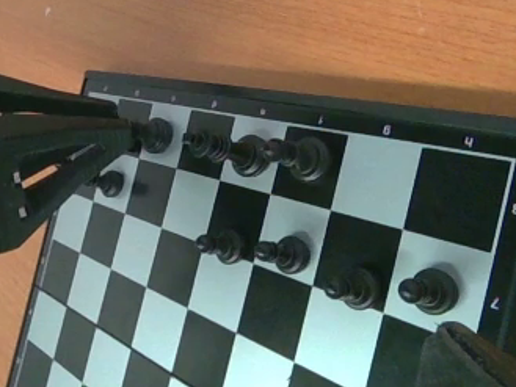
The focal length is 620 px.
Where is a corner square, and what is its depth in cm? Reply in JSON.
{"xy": [460, 188], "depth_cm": 21.4}
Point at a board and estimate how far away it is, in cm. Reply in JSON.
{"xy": [198, 383], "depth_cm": 28.0}
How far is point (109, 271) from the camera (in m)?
0.341
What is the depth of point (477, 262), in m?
0.205
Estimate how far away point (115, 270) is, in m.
0.337
